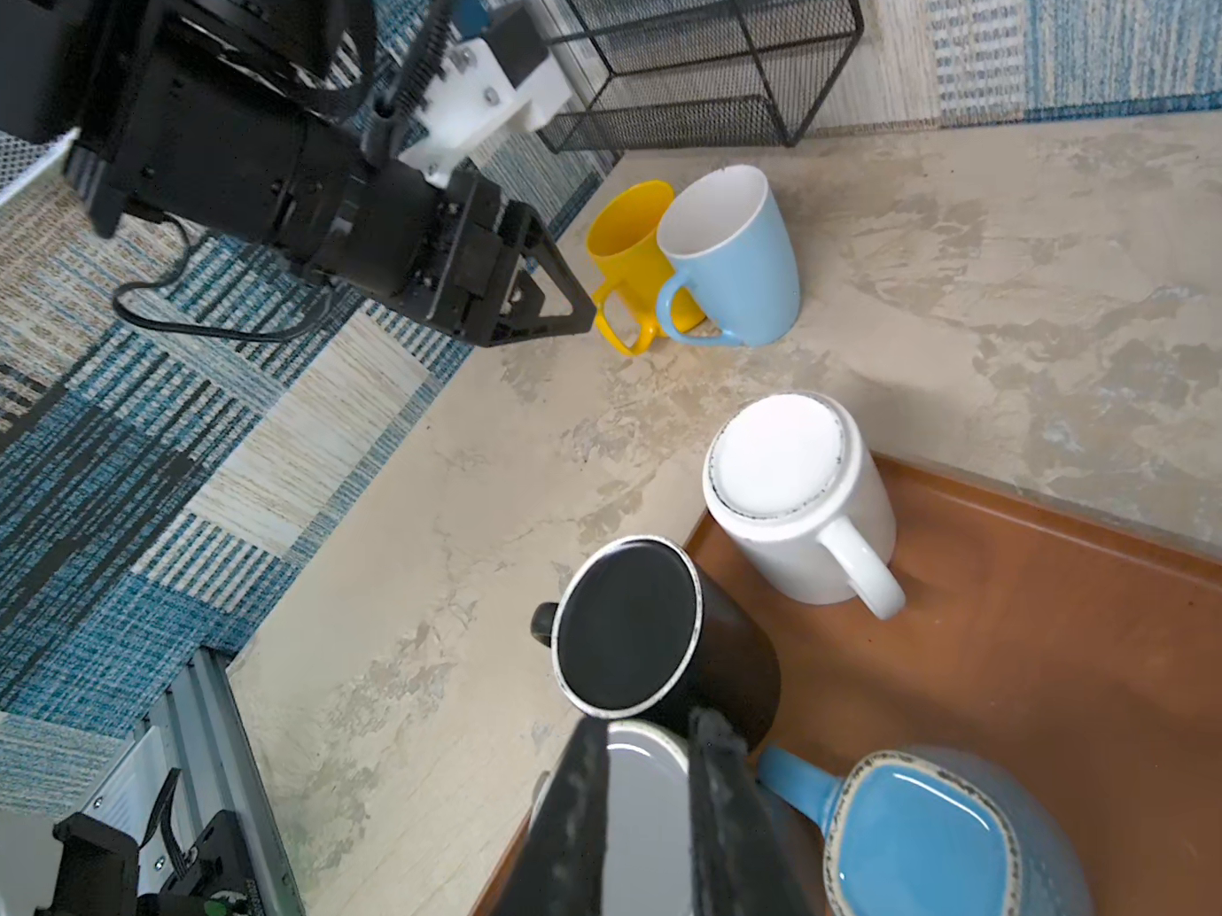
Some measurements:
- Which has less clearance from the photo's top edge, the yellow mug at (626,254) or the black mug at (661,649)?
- The yellow mug
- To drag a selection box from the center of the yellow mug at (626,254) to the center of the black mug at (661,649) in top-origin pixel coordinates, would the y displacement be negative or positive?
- Positive
